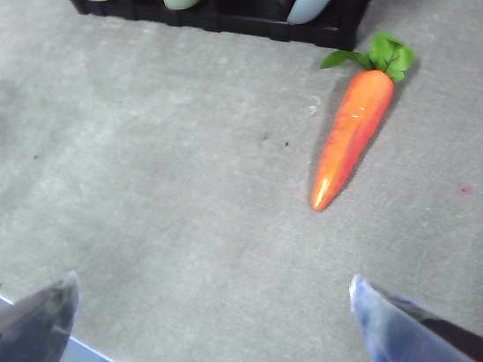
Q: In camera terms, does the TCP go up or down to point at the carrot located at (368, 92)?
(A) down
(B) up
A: B
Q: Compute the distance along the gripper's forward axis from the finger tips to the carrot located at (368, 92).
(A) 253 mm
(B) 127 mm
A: A
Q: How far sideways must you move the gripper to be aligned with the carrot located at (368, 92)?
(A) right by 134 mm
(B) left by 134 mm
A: A
